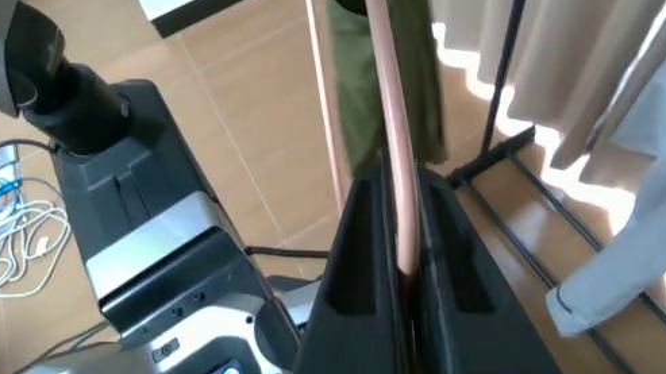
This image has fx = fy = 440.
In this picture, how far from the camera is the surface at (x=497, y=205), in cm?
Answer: around 118.5cm
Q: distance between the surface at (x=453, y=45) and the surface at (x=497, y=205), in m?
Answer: around 0.535m
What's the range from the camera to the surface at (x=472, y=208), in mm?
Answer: around 1196mm
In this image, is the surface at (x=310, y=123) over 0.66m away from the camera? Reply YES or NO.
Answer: YES
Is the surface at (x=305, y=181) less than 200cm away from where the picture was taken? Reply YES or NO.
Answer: YES
